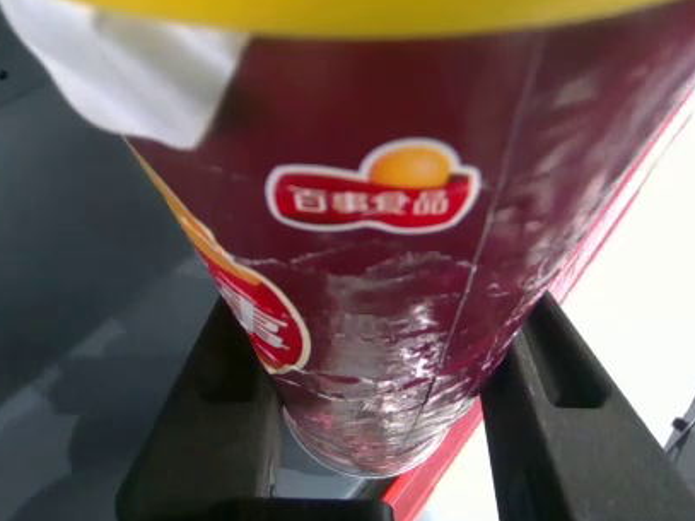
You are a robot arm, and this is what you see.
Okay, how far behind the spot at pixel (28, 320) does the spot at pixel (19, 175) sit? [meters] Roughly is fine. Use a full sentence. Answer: Along the optical axis, the spot at pixel (19, 175) is offset behind the spot at pixel (28, 320) by 0.04 meters.
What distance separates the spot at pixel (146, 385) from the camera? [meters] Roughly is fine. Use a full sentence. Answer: The range from the camera to the spot at pixel (146, 385) is 0.23 meters.
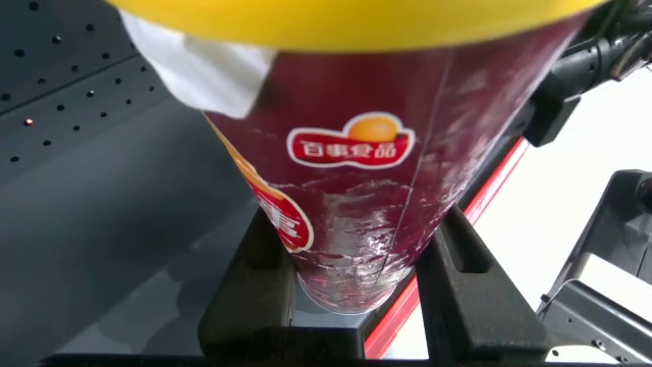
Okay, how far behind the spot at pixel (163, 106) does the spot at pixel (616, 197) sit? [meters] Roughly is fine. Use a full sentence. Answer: Along the optical axis, the spot at pixel (616, 197) is offset behind the spot at pixel (163, 106) by 0.15 meters.
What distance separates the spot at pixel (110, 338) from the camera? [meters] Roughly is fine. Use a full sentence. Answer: The range from the camera to the spot at pixel (110, 338) is 0.21 meters.
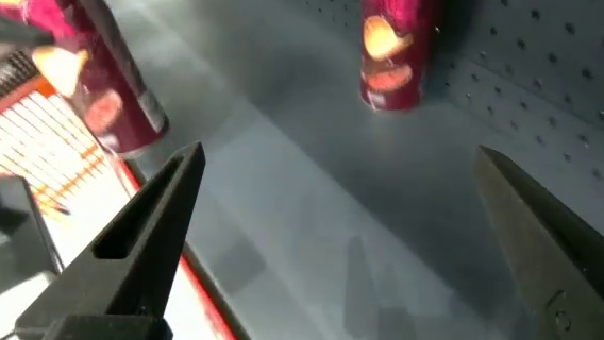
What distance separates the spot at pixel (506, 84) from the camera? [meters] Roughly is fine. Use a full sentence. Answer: The range from the camera to the spot at pixel (506, 84) is 0.30 meters.
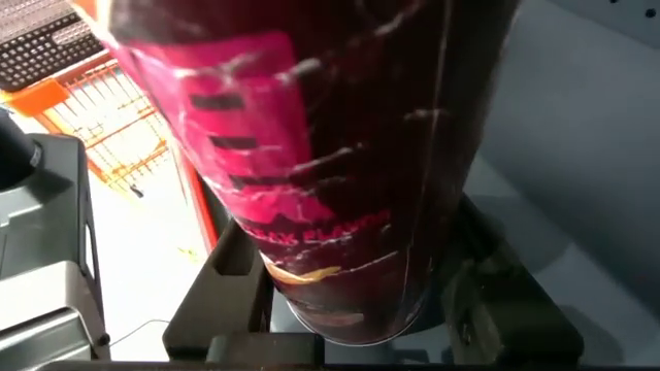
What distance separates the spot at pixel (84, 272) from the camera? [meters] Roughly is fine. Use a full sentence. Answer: The range from the camera to the spot at pixel (84, 272) is 0.32 meters.
